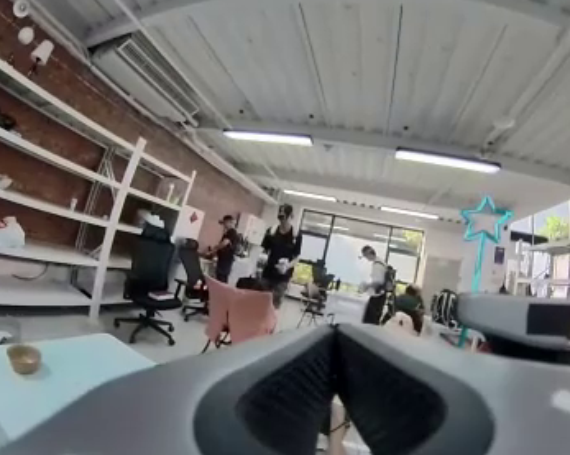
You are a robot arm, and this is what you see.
- How much is the distance from the surface at (268, 298) to the surface at (120, 82)?
- 2.90m
- Could you tell me how far apart the surface at (312, 273) and the surface at (250, 53) really are?
- 3.91m
- How far from the camera would you say the surface at (337, 101) is?
- 2.39m
- Give an estimate of the distance between the surface at (526, 55) and the surface at (281, 105).
- 2.51m
- Estimate depth: the surface at (312, 273).
- 4.86m
- Looking at this photo, what's the depth of the surface at (281, 105)?
- 2.81m
- How far does the camera sit from the surface at (250, 53)?
- 2.03m
- Compute the depth of the surface at (268, 298) in camera coordinates.
- 2.02m
